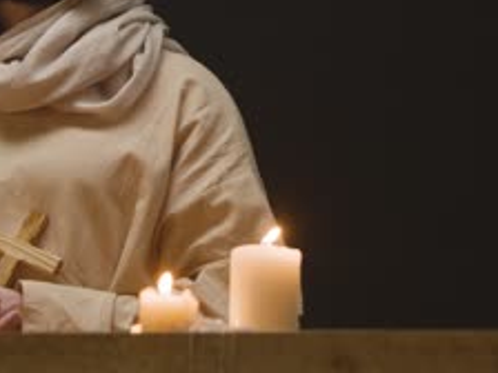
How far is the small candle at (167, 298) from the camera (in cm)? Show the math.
Edge pixels: (138, 302), (198, 302)
Physical size ~ 7.2 cm
Apparent size = 198 - 138 = 60 px
Focal length ~ 3410 px
Depth = focal length * physical size / apparent size = 3410 * 7.2 / 60 = 409.2 cm
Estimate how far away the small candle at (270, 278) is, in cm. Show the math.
Edge pixels: (273, 225), (273, 331)
Physical size ~ 12.6 cm
Apparent size = 331 - 225 = 106 px
Depth = focal length * physical size / apparent size = 3410 * 12.6 / 106 = 405.3 cm
